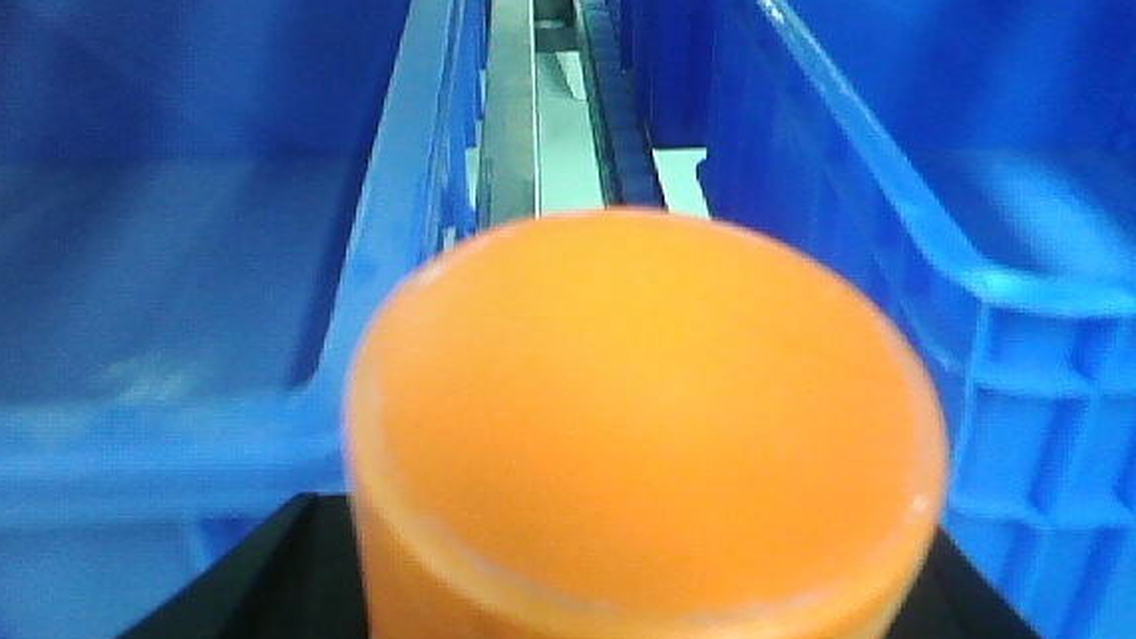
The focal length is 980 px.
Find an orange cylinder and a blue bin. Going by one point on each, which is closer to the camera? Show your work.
Orange cylinder: pixel (647, 450), depth ≈ 7.4 cm
Blue bin: pixel (979, 108), depth ≈ 66.1 cm
Compare the depths: 7.4 < 66.1
Closer to the camera: orange cylinder
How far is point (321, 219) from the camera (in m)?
0.583
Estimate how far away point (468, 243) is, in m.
0.094
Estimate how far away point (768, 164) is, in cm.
46.7
